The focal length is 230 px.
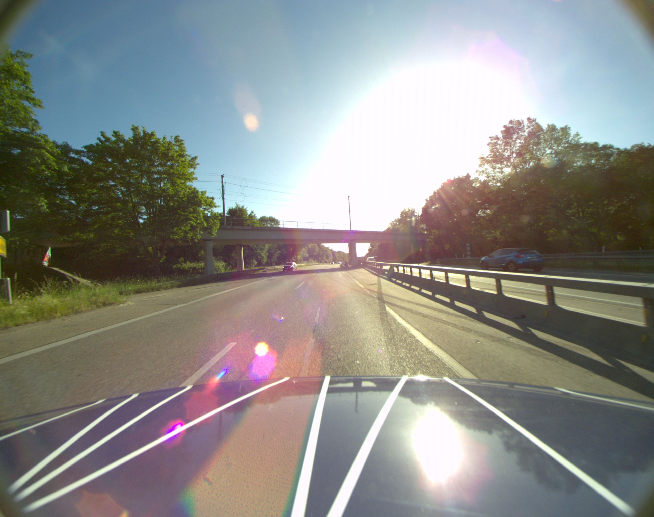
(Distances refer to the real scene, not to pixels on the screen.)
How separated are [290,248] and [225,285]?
61.3m

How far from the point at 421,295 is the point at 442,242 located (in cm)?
4503

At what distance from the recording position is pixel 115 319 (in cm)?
723

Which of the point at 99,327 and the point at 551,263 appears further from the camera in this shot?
the point at 551,263

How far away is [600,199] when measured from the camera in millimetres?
26922

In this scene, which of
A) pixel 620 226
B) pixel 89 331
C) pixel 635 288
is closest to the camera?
pixel 89 331

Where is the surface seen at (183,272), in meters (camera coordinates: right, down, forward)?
(-20.94, 1.64, 33.08)

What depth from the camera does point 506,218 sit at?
3737 cm

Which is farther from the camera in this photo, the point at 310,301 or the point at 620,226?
the point at 620,226

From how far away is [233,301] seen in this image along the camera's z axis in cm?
957

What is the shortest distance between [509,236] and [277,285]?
39.6 metres

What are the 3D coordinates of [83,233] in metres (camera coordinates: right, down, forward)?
(-19.01, -2.11, 17.85)

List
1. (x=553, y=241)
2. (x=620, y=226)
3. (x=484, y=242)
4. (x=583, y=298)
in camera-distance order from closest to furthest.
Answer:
(x=583, y=298) < (x=620, y=226) < (x=553, y=241) < (x=484, y=242)

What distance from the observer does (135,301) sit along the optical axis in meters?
11.4

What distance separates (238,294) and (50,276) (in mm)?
23767

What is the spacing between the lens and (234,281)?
22038 mm

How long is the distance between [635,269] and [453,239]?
34.1 m

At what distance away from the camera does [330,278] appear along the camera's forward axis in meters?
19.4

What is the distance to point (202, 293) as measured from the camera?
41.4 feet

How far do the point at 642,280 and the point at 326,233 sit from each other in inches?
1215

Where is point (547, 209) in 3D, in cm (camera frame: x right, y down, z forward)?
(3155, -736, 3303)

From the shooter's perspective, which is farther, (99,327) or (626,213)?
(626,213)

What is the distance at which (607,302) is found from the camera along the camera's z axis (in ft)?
10.3
